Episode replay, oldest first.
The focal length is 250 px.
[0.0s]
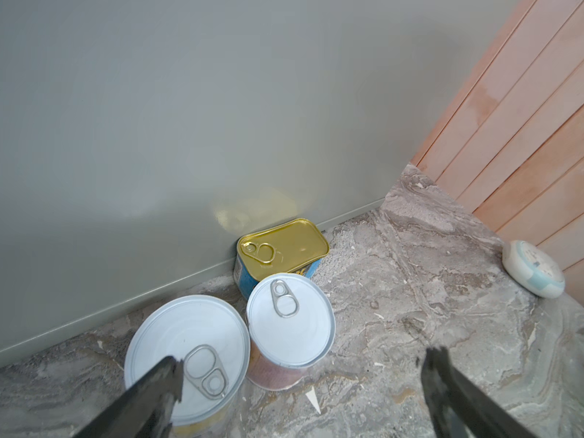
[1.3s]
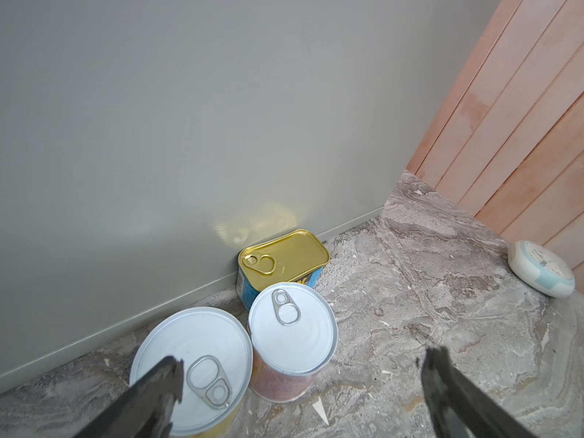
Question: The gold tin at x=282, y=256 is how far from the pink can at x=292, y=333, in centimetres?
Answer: around 8.6 cm

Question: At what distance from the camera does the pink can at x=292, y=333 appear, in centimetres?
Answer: around 19.5 cm

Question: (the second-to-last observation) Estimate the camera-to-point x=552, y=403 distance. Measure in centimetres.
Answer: around 28.5 cm

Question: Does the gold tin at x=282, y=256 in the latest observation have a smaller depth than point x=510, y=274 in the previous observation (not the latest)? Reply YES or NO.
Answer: YES

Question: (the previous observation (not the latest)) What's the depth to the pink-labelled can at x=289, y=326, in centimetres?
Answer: around 19.4 cm

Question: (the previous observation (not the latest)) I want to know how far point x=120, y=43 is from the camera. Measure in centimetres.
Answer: around 10.4 cm

